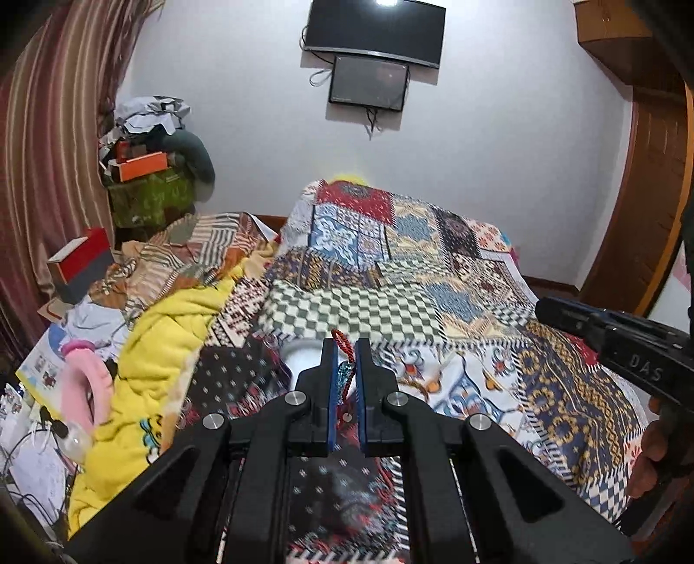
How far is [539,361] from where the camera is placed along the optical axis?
0.32 m

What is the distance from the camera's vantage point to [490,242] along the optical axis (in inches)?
31.71

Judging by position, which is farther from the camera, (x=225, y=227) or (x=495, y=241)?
(x=225, y=227)

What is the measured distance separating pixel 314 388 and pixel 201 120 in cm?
178.8

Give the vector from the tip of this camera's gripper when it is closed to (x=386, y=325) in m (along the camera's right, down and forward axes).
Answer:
(0.053, 0.028, 0.226)

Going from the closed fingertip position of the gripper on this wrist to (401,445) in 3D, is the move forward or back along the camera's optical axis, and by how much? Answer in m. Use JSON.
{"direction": "back", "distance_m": 0.065}

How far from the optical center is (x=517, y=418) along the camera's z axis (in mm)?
261

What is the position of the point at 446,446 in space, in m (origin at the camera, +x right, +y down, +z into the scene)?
(0.028, 0.048, 0.062)

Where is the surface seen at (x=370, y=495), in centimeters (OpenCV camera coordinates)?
(2.0, 18.8, 17.6)

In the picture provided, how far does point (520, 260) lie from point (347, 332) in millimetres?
1888

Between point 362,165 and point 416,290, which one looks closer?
point 416,290

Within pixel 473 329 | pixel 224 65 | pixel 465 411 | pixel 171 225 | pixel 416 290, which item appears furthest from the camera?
pixel 224 65

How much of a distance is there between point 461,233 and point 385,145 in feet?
2.75

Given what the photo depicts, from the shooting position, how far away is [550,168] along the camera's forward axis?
1.29 m

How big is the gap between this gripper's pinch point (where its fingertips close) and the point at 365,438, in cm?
6.5

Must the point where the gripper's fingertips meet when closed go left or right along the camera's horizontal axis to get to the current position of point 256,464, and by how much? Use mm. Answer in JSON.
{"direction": "left", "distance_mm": 22}

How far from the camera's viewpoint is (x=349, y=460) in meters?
0.21

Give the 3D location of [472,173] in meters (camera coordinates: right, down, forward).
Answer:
(0.753, -0.640, 1.400)

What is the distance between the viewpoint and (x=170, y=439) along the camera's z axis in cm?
21.4

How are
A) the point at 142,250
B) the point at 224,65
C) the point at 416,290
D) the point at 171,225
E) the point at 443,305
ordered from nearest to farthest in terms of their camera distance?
the point at 443,305
the point at 416,290
the point at 142,250
the point at 171,225
the point at 224,65

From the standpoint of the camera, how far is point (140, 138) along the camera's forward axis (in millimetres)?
933

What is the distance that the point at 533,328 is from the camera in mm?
400

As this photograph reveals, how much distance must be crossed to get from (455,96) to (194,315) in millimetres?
1583

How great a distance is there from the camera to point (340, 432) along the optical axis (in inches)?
9.37

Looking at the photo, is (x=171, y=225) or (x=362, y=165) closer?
(x=171, y=225)

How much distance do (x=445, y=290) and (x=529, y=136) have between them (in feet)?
4.95

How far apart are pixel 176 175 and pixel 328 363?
161.4 centimetres
